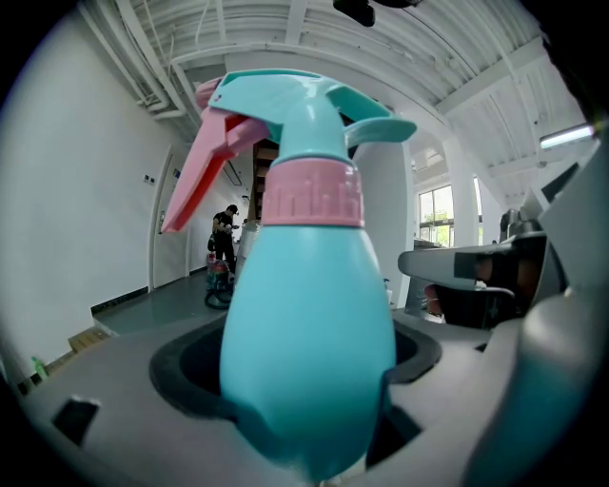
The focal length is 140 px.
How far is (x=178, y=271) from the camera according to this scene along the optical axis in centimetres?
201.1

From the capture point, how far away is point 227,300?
169.8cm

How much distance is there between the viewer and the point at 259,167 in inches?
71.15

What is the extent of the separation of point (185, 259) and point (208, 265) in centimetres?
68.9

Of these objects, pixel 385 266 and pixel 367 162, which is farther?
pixel 367 162

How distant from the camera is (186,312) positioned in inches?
48.05

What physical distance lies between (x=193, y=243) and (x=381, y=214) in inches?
126.87

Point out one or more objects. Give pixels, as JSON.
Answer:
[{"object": "pink trigger", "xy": [196, 176]}]

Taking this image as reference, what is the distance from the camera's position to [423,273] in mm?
105

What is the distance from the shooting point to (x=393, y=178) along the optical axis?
3.684ft

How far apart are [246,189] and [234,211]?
1.948m

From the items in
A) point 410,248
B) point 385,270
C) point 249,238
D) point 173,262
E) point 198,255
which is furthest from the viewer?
point 198,255

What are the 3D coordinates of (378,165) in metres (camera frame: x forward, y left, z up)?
(1.337, -0.786, 0.840)

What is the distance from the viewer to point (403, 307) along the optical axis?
0.981 metres

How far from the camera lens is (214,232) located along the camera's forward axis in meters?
2.689

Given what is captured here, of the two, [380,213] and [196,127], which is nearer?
[380,213]

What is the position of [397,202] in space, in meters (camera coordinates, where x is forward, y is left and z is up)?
(1.081, -0.787, 0.350)

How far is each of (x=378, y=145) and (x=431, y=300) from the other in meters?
1.798
